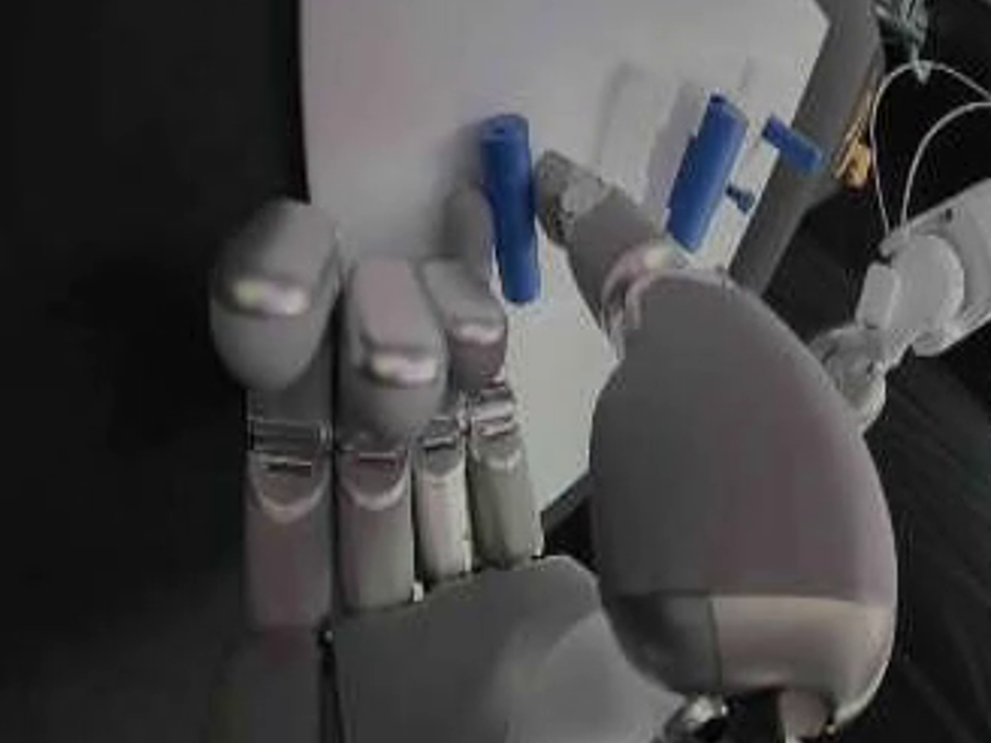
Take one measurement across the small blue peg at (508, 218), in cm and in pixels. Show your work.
Real size ≈ 5.9 cm
Edge pixels: (501, 116), (515, 303)
Size in pixels = sqrt((515 - 501)^2 + (303 - 116)^2) = 188 px
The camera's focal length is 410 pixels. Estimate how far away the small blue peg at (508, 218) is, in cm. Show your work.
Distance from the camera = focal length * real size / size in pixels = 410 * 5.9 / 188 = 12.9 cm
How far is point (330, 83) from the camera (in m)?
0.08
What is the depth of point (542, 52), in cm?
11.2
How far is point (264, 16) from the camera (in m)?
0.06
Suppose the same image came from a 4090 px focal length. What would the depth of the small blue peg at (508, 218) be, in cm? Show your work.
Distance from the camera = focal length * real size / size in pixels = 4090 * 5.9 / 188 = 128.4 cm
